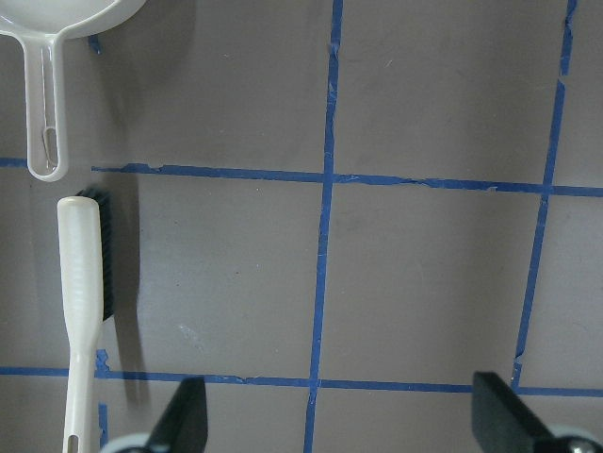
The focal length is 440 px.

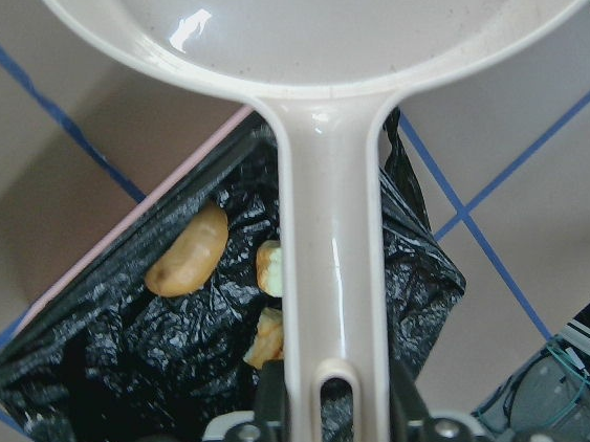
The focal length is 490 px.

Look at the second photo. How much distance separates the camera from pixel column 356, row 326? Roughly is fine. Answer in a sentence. The camera is separated from pixel column 356, row 326 by 15 cm.
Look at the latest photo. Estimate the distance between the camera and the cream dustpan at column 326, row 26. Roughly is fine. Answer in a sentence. From where the picture was taken, the cream dustpan at column 326, row 26 is about 20 cm away.
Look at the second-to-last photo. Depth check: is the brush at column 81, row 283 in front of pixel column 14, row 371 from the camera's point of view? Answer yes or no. yes
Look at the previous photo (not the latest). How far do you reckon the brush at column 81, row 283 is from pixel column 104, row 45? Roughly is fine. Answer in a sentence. The brush at column 81, row 283 and pixel column 104, row 45 are 24 cm apart.
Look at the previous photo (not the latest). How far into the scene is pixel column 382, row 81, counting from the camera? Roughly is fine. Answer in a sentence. The depth at pixel column 382, row 81 is 45 cm.
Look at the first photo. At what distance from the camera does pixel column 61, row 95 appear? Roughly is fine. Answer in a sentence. Judging by eye, pixel column 61, row 95 is 39 cm from the camera.
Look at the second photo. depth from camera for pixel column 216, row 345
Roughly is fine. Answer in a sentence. Pixel column 216, row 345 has a depth from the camera of 44 cm.
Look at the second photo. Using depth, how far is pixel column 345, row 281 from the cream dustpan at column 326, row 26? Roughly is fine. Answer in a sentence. The real-world distance between pixel column 345, row 281 and the cream dustpan at column 326, row 26 is approximately 11 cm.
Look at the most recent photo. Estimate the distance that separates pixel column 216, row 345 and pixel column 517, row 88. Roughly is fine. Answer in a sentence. Between pixel column 216, row 345 and pixel column 517, row 88, the distance is 39 cm.
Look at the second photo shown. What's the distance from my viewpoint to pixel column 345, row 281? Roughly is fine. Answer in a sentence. From where the picture was taken, pixel column 345, row 281 is about 15 cm away.
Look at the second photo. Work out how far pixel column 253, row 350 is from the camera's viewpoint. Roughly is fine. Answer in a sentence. Relative to the camera, pixel column 253, row 350 sits at a depth of 46 cm.
